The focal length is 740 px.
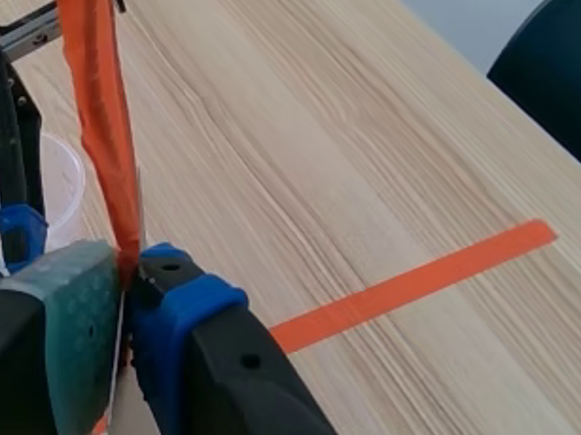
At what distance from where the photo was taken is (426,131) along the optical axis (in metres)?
0.561

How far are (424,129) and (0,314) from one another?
1.628ft

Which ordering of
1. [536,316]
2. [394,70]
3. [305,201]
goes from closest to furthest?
[536,316], [305,201], [394,70]

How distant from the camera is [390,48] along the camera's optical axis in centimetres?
62.0

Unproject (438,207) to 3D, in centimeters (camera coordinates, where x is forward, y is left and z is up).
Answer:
(51.5, -9.7, 0.6)

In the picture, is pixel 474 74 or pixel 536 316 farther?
pixel 474 74

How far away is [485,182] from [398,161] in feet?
0.199

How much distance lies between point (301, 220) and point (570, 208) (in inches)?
7.19

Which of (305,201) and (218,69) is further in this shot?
(218,69)

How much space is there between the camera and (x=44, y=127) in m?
0.526

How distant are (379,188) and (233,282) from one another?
12.9 cm

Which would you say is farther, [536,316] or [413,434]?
[536,316]

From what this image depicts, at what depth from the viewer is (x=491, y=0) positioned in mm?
1050

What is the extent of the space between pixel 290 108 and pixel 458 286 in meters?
0.186

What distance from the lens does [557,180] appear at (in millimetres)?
541

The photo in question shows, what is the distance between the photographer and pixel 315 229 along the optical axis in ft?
1.613

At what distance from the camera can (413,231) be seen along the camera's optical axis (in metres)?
0.499

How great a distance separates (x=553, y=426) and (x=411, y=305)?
10.2 centimetres

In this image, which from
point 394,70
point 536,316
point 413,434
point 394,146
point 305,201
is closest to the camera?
point 413,434

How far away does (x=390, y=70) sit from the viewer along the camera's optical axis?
1.975 ft

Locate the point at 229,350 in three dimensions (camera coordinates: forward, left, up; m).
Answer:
(0.093, 0.008, -0.017)

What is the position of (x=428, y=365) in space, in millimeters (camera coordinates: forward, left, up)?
(435, -78, -86)

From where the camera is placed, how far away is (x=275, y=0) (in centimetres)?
64.8
